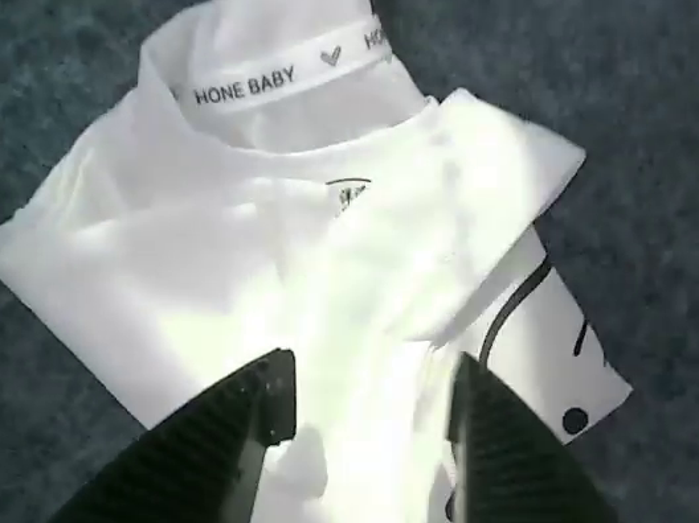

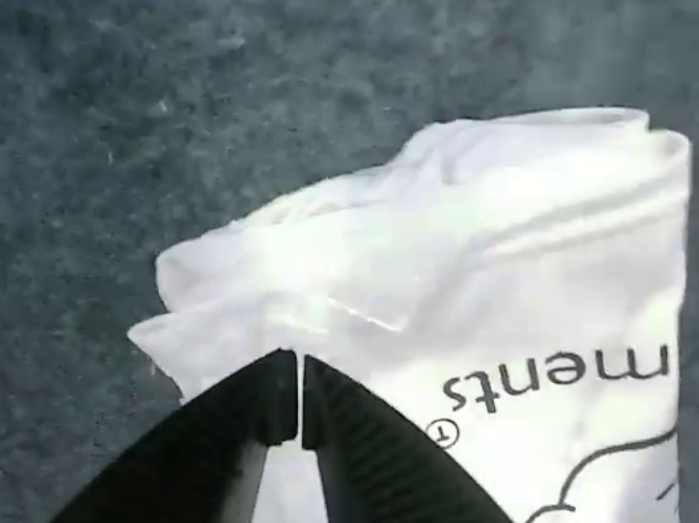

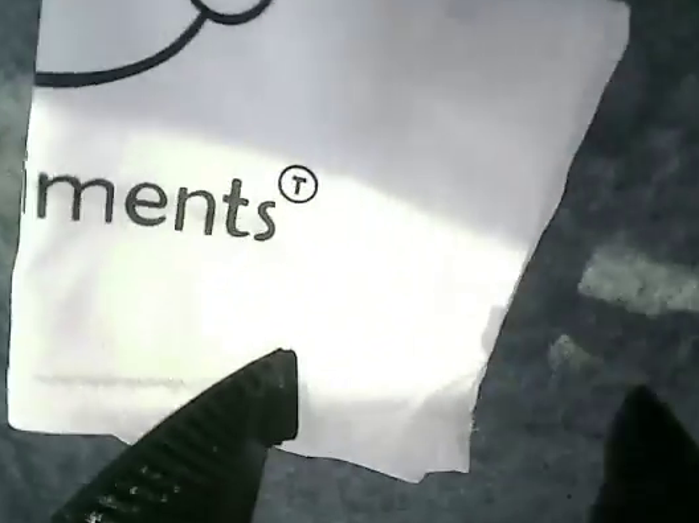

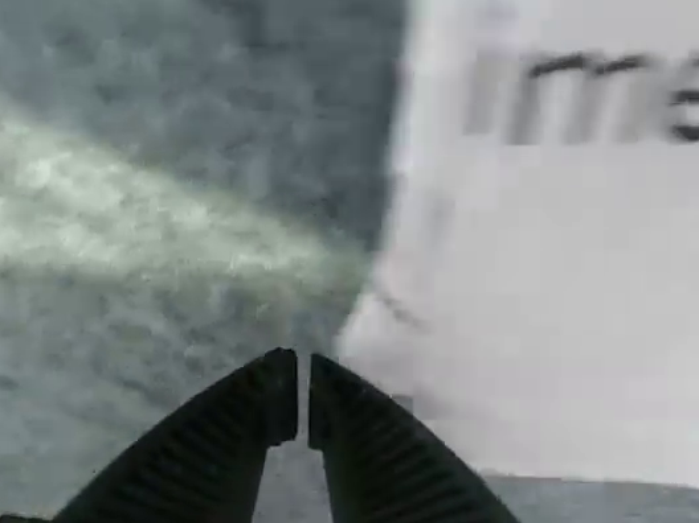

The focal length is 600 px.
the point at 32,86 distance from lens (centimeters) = 12
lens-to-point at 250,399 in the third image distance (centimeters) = 11
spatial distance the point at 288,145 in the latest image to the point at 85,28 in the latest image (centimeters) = 4
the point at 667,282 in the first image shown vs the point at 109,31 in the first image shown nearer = point at 109,31 in the first image shown
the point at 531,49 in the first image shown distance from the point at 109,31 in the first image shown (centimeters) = 12
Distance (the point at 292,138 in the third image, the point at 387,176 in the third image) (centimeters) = 3
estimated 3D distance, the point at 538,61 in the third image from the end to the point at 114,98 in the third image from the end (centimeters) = 12
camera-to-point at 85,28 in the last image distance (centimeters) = 11
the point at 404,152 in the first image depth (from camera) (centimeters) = 17
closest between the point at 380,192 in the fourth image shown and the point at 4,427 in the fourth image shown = point at 380,192 in the fourth image shown
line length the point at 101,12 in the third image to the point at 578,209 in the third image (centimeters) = 16
